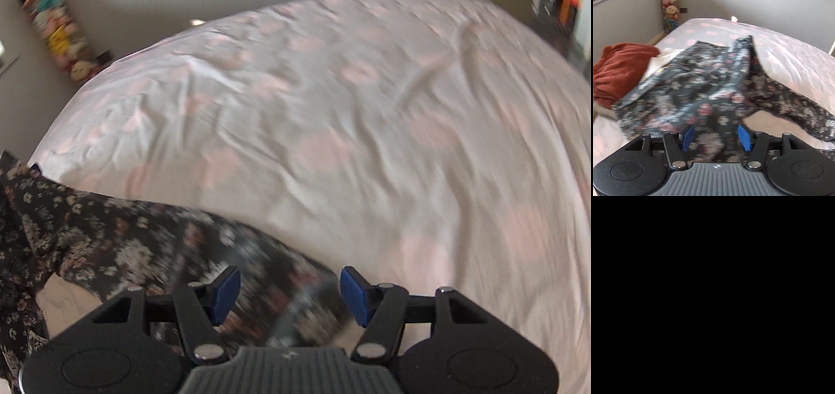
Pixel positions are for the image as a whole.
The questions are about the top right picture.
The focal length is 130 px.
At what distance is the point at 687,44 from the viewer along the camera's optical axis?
2.173ft

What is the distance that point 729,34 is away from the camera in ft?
2.50

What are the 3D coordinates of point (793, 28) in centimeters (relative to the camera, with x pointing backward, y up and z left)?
(-136.9, 100.7, -114.7)

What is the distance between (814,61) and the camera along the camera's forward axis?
2.277 ft

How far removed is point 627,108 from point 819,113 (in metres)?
0.68

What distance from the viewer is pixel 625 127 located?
0.818 ft

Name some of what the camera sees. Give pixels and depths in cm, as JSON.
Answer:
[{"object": "dark floral fabric garment", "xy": [699, 91], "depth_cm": 30.2}]

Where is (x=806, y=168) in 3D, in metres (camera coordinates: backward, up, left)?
(-0.046, -0.037, -0.048)

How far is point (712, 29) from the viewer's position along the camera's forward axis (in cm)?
81.4

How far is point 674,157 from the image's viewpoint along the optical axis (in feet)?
0.22

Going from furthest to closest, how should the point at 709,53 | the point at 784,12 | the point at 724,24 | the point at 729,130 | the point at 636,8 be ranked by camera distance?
the point at 784,12 → the point at 636,8 → the point at 724,24 → the point at 709,53 → the point at 729,130

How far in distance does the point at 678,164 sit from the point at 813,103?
0.58 meters

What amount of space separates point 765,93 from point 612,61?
556mm

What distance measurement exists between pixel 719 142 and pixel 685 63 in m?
0.24

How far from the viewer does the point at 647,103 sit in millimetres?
281

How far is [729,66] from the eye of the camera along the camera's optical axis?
37.9 cm

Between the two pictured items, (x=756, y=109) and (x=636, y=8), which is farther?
(x=636, y=8)

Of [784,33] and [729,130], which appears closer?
[729,130]
